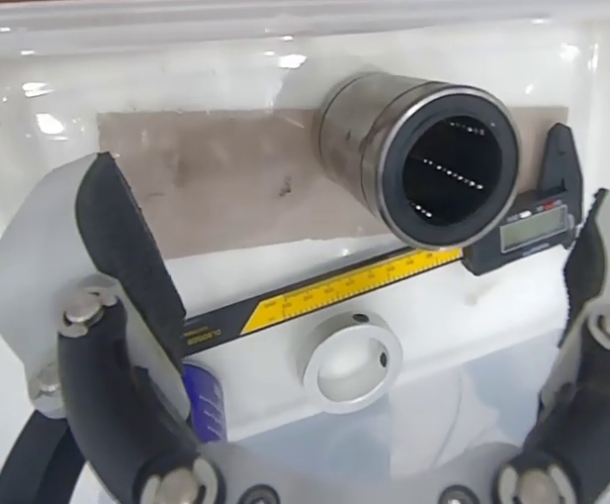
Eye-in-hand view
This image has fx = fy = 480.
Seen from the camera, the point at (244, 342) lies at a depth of 227 millimetres.
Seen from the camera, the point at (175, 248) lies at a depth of 200 millimetres.
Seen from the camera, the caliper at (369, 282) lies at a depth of 223 millimetres.
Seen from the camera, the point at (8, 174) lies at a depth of 174 millimetres.
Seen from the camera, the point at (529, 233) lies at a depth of 226 millimetres.
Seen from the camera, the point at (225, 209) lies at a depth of 198 millimetres.
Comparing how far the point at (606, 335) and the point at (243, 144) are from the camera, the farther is the point at (243, 144).
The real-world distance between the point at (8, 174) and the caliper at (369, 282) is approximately 147 millimetres.
